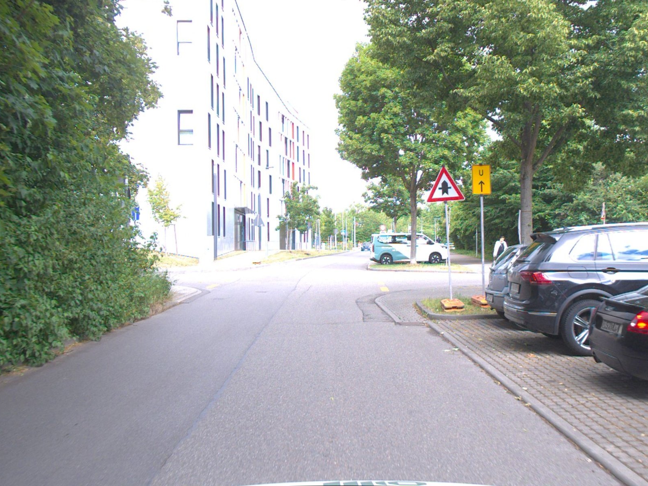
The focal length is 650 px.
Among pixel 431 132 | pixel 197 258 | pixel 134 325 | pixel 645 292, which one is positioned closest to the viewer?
pixel 645 292

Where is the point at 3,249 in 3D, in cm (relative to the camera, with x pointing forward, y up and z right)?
(694, -7, -335)

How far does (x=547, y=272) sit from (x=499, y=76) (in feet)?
13.2

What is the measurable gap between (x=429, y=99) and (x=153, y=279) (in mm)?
7263

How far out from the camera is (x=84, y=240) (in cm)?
885

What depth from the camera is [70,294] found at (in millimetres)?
8446

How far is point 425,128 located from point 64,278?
86.6 feet

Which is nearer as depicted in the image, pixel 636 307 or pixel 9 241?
pixel 636 307

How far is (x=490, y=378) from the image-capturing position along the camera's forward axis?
7.57m

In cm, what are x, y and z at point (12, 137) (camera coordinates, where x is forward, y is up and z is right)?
(772, 117, -363)

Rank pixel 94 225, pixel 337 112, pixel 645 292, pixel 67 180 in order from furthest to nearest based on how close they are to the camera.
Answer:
pixel 337 112 > pixel 94 225 > pixel 67 180 > pixel 645 292

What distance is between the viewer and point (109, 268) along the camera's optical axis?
33.5ft

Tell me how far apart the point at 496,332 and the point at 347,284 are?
522 inches

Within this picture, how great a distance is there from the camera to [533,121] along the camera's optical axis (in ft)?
47.3

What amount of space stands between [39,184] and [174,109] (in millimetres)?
36355

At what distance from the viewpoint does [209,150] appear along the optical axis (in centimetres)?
4384

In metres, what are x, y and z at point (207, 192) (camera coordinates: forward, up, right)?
(43.16, 3.16, -7.66)

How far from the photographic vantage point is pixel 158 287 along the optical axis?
13842 millimetres

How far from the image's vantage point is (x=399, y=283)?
24.4 m

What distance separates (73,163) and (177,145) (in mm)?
35364

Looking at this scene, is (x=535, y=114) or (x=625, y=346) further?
(x=535, y=114)

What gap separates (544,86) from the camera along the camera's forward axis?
490 inches
